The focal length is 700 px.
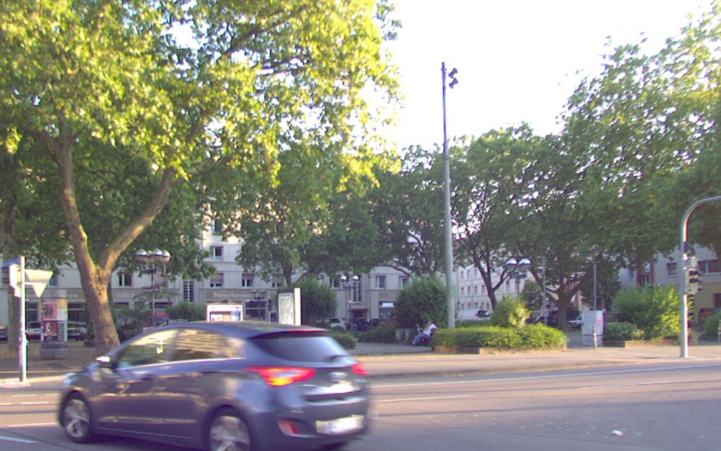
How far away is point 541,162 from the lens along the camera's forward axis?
61.3 meters

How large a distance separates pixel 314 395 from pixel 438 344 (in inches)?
945

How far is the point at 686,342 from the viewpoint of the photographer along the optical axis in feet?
110

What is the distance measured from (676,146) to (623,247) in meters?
8.01

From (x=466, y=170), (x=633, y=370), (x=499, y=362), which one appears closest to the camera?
(x=633, y=370)

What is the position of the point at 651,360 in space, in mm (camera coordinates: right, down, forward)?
(10873, 5014, 27686)

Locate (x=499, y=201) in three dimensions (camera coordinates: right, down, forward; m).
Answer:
(11.60, -1.81, 62.09)

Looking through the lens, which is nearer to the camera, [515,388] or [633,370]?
[515,388]

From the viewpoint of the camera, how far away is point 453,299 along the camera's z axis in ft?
102

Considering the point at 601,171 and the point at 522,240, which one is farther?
the point at 522,240

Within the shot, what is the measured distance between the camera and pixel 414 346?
33.0 metres

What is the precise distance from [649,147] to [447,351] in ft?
104

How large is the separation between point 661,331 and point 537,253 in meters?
28.1

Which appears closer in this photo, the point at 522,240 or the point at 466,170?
the point at 522,240

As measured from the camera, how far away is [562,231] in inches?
2423

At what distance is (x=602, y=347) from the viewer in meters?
32.4

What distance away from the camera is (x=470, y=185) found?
2528 inches

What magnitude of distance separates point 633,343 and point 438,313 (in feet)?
28.4

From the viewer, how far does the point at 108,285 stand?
24.5 m

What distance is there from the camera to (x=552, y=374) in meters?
22.4

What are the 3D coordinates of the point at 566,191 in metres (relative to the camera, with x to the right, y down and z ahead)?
(16.69, -2.59, 60.84)

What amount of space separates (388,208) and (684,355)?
35.8 m

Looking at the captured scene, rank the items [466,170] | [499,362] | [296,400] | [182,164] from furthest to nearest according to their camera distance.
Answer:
1. [466,170]
2. [499,362]
3. [182,164]
4. [296,400]
